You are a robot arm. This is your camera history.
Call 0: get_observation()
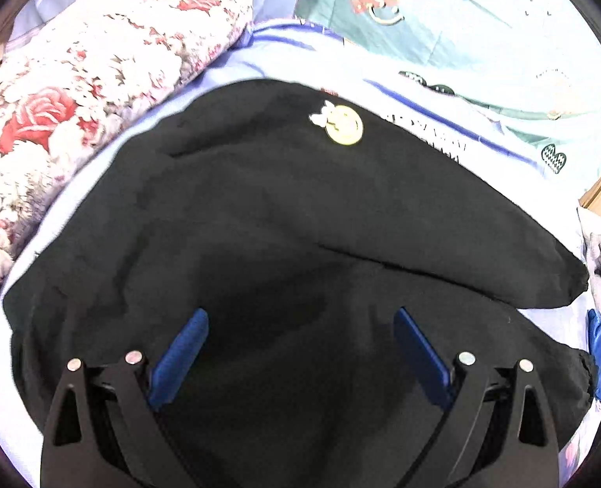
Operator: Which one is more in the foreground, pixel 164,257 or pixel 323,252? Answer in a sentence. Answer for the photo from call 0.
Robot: From the camera's viewpoint, the closer of pixel 164,257 and pixel 323,252 is pixel 164,257.
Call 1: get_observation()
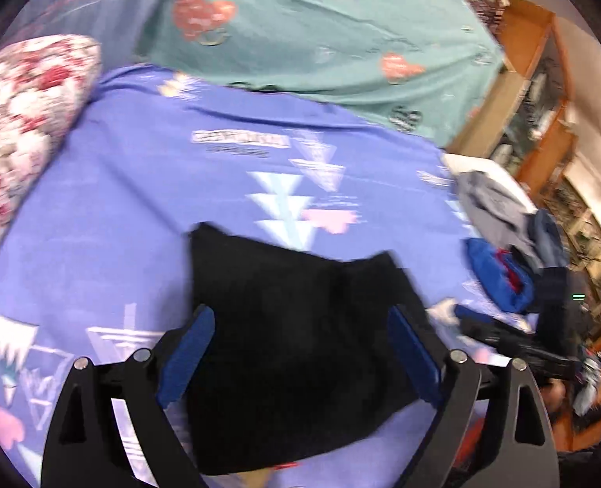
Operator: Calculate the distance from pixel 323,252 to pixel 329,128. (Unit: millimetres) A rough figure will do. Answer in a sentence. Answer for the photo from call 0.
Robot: Taking depth into account, pixel 323,252 and pixel 329,128 are 136 millimetres apart.
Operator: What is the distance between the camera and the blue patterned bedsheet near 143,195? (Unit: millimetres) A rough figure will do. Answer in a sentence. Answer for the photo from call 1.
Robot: From where the picture was taken, the blue patterned bedsheet near 143,195 is about 265 millimetres away.
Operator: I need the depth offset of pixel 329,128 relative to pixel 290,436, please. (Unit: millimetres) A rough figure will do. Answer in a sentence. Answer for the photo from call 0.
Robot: With pixel 290,436 set to zero depth, pixel 329,128 sits at 126 millimetres.
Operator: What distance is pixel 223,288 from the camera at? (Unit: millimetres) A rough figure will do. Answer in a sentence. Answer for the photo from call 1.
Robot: Relative to the camera, pixel 223,288 sits at a depth of 220 millimetres.
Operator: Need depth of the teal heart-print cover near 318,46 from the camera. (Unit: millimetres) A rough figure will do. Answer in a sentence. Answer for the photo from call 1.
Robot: Looking through the camera, the teal heart-print cover near 318,46 is about 472 millimetres away.
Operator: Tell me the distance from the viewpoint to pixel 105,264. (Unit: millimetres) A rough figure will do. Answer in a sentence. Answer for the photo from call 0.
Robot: Pixel 105,264 sits 111 millimetres from the camera.
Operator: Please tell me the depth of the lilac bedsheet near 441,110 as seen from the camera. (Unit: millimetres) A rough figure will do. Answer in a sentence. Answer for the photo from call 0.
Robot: Along the camera's viewing axis, the lilac bedsheet near 441,110 is 349 millimetres out.
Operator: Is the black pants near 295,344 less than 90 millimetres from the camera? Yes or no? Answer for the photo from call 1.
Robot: No
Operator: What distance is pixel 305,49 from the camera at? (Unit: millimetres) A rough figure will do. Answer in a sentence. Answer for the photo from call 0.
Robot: Along the camera's viewing axis, pixel 305,49 is 332 millimetres out.
